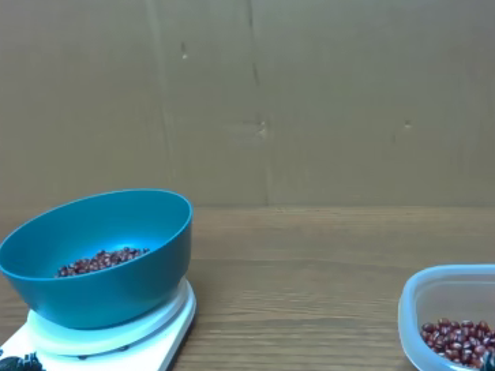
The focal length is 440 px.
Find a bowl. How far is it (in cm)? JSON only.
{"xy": [138, 218], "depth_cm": 46.3}
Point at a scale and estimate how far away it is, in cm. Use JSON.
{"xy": [105, 364], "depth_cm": 34.4}
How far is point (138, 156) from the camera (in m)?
0.675
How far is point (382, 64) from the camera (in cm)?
53.7
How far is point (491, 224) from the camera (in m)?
0.530
